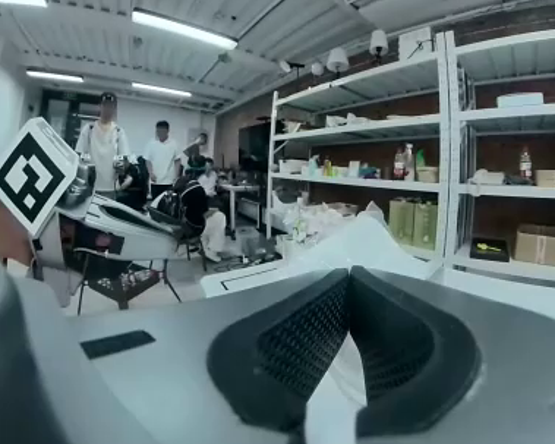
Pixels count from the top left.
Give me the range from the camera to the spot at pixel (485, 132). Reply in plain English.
The camera is 1.08 m from the spot at pixel (485, 132).
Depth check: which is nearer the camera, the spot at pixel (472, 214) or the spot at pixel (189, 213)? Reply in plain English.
The spot at pixel (472, 214) is closer.
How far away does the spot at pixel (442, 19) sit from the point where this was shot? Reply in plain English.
Maybe 0.99 m.
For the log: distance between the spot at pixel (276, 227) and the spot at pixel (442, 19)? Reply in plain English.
Roughly 3.03 m.
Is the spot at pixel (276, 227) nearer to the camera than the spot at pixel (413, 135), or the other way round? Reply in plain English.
Going with the spot at pixel (413, 135).
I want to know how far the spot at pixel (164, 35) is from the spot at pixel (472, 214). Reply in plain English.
4.43 m or so.
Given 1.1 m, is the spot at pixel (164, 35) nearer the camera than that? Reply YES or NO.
NO
